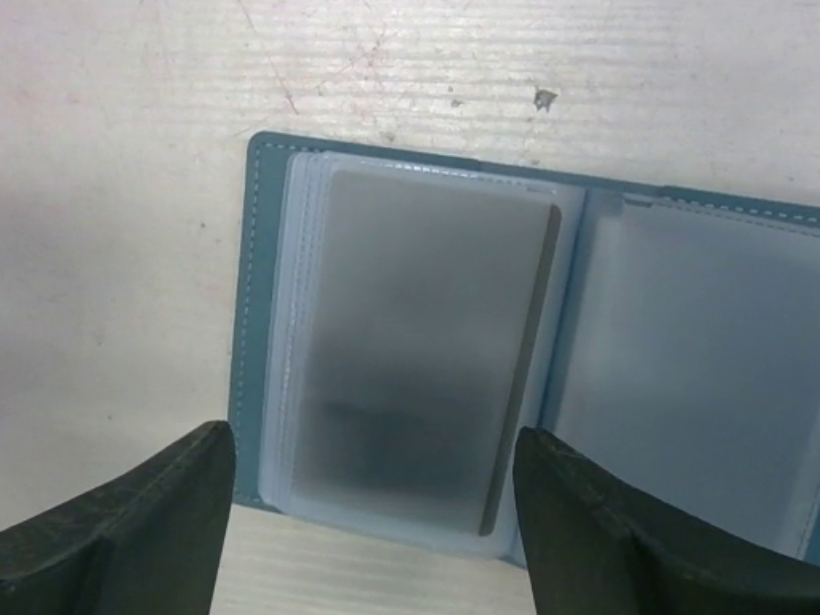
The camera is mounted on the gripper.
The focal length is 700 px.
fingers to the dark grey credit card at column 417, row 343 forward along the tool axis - 0.030 m.
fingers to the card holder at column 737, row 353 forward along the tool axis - 0.010 m.
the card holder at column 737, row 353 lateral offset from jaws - Right: 0.076 m.
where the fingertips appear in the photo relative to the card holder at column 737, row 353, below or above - Below.
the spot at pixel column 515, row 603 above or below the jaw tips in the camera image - Below.
